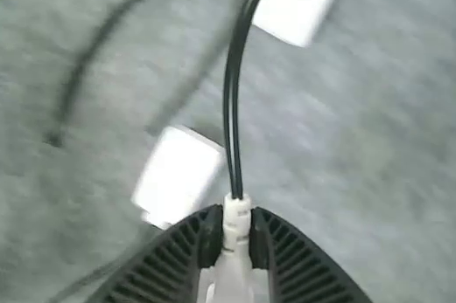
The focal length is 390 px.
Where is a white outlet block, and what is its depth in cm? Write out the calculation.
Position in the image: (178, 175)
Opposite edges: (152, 224), (200, 134)
Size in the image = sqrt((200 - 152)^2 + (224 - 134)^2) = 102 px
Real size ≈ 6.0 cm
Distance = focal length * real size / size in the image = 390 * 6.0 / 102 = 22.9 cm
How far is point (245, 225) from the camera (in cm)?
12.4
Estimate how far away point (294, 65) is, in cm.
22.8
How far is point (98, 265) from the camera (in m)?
0.237
